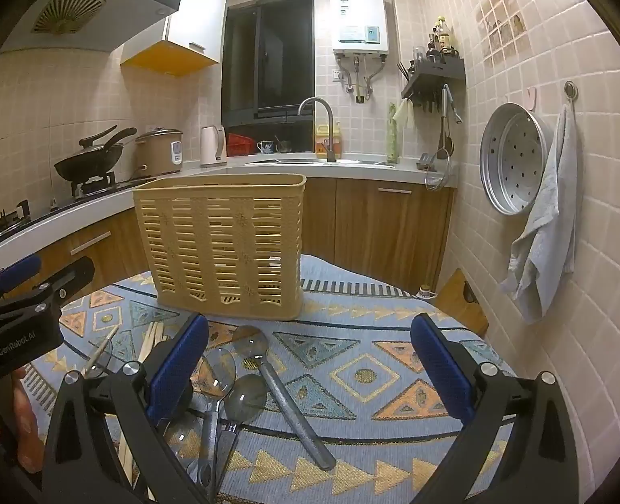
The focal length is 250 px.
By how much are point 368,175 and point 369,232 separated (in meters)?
0.249

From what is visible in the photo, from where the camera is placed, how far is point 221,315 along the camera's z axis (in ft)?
0.861

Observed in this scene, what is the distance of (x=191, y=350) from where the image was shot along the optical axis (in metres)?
0.087

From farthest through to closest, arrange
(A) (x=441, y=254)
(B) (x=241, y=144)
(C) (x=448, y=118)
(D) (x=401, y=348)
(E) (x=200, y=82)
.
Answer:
(B) (x=241, y=144), (E) (x=200, y=82), (A) (x=441, y=254), (C) (x=448, y=118), (D) (x=401, y=348)

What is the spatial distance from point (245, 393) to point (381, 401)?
0.112 meters

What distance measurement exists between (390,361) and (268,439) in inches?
5.19

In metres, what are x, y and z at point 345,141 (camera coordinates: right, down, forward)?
(0.224, -0.695, 1.445)

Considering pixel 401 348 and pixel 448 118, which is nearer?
pixel 401 348

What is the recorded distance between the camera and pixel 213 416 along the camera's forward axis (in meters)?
0.151

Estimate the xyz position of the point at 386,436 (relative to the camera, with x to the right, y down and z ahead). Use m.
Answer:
(0.056, 0.137, 0.140)

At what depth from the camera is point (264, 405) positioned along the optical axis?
16.8 cm

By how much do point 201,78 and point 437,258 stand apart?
174.7 centimetres

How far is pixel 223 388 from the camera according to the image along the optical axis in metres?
0.179

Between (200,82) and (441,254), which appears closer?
(441,254)

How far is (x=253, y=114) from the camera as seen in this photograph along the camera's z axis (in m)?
1.534

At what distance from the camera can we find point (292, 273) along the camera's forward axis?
24.5 centimetres

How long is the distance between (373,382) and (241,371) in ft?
0.383

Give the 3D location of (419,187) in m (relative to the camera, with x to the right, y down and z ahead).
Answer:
(0.450, -0.266, 0.933)

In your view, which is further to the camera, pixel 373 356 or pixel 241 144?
pixel 241 144

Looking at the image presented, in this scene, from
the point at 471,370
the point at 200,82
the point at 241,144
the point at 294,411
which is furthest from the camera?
the point at 241,144

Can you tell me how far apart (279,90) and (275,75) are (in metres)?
0.126

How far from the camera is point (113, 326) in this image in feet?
0.718

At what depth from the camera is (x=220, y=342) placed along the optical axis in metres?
0.229
